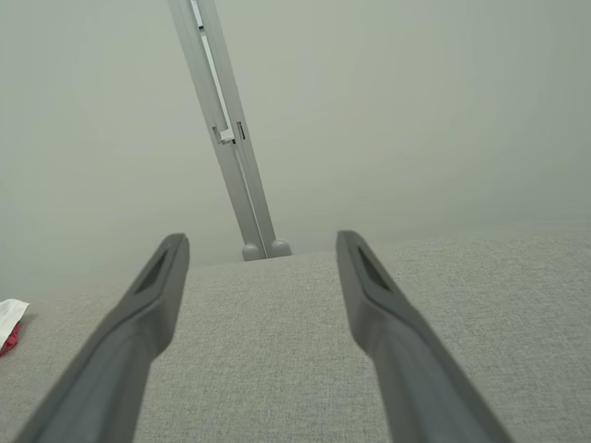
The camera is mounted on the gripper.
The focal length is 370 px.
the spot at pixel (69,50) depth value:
660 mm
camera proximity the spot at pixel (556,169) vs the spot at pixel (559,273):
the spot at pixel (559,273)
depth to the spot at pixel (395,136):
681 mm
